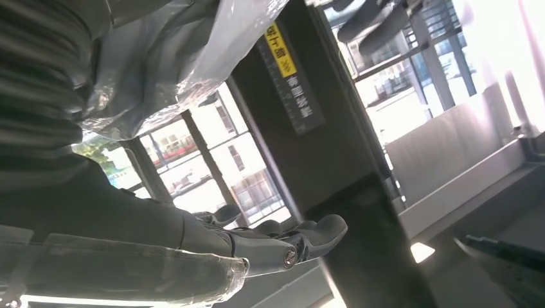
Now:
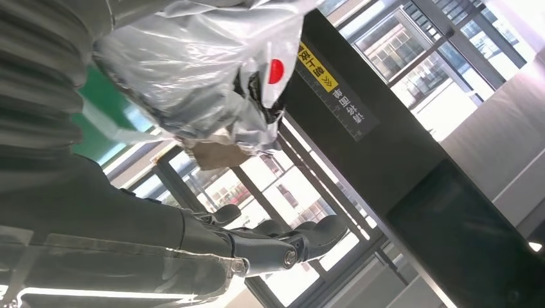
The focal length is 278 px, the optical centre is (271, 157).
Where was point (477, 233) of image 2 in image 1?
[379, 244]
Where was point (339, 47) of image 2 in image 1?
[307, 33]
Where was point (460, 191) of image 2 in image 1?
[377, 204]
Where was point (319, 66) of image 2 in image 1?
[282, 47]
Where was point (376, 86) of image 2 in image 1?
[331, 84]
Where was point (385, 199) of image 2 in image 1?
[309, 196]
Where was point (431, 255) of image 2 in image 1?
[335, 255]
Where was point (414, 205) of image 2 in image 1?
[333, 207]
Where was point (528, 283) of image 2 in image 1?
[405, 291]
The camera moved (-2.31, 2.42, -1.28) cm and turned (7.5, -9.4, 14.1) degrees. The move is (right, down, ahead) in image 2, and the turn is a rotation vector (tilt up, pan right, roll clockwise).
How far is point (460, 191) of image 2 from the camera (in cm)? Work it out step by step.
Match in image 1: (377, 204)
Lens distortion: small
With the camera's turn undone = (377, 204) rotated by (-7.5, 9.4, -14.1) degrees = (451, 211)
Disparity in y = 211 - 191 = 20 px
Pixels from centre = 211 - 157 = 54 px
Depth = (focal length * move down - pixels from centre * move ahead) / disparity = (278 * 2.42 - 54 * (-1.28)) / 20 = (672.76 - (-69.12)) / 20 = 741.88 / 20 = 37.1 cm
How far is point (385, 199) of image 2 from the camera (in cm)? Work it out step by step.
Match in image 1: (309, 196)
Lens distortion: small
With the camera's turn undone = (309, 196) rotated by (-7.5, 9.4, -14.1) degrees = (372, 219)
Disparity in y = 219 - 199 = 20 px
Pixels from centre = 219 - 157 = 62 px
Depth = (focal length * move down - pixels from centre * move ahead) / disparity = (278 * 2.42 - 62 * (-1.28)) / 20 = (672.76 - (-79.36)) / 20 = 752.12 / 20 = 37.6 cm
